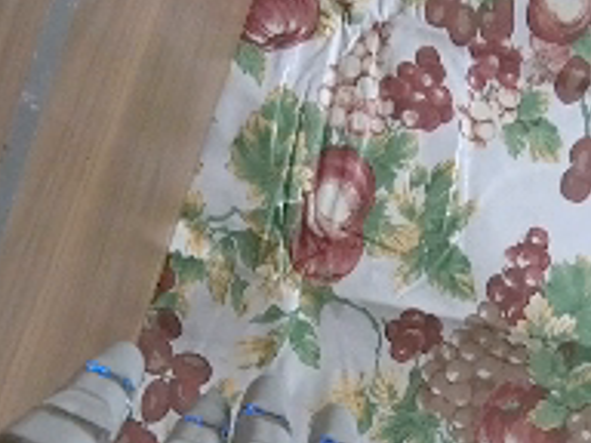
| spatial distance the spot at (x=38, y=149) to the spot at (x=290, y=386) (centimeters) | 28.6 |
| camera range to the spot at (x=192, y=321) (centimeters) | 52.4 |
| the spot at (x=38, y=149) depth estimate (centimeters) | 28.6 |
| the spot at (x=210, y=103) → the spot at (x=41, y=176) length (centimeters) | 22.1 |
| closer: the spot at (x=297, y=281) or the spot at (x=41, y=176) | spot at (x=41, y=176) |
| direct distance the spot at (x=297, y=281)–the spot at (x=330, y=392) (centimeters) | 8.4 |
